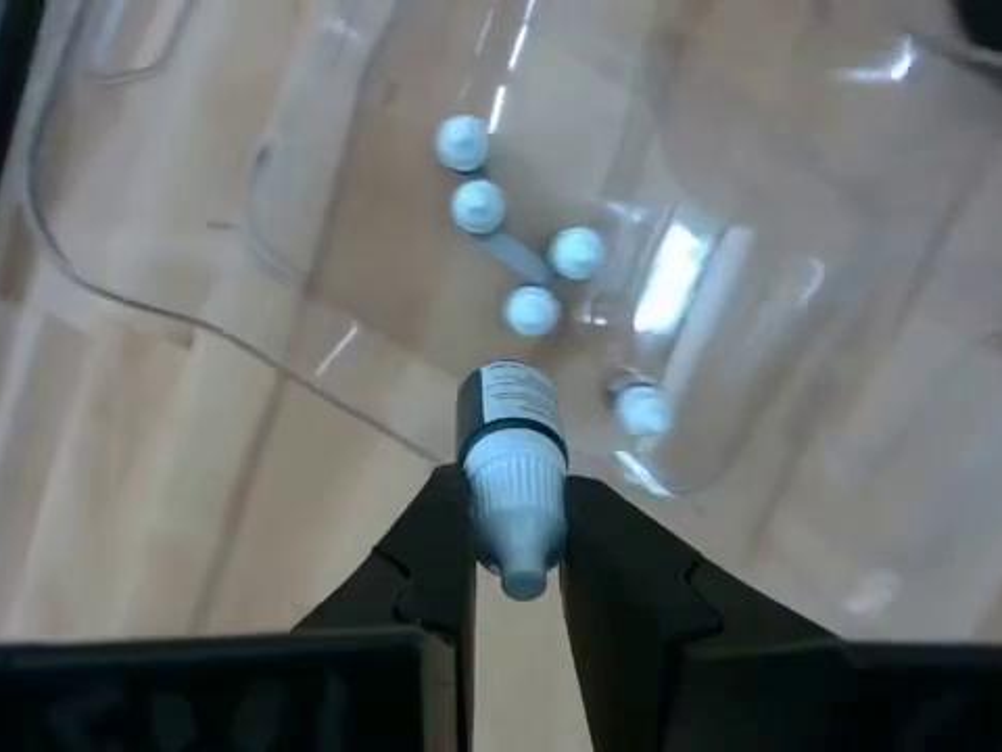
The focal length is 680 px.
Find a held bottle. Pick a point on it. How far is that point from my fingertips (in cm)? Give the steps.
Where the fingertips would meet: pixel (525, 501), depth: about 11.0 cm
Held bottle: pixel (512, 464), depth: about 9.8 cm
Forward = object depth - fingertip depth = 9.8 - 11.0 = -1.2 cm
Right of the fingertips: about -0.3 cm
Down from the fingertips: about -0.7 cm
Total distance = sqrt(forward^2 + right^2 + down^2) = sqrt((-1.2)^2 + (-0.3)^2 + (-0.7)^2) = 1.4 cm
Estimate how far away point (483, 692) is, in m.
0.299
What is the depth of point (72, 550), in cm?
29.7
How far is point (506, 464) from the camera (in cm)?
9.8
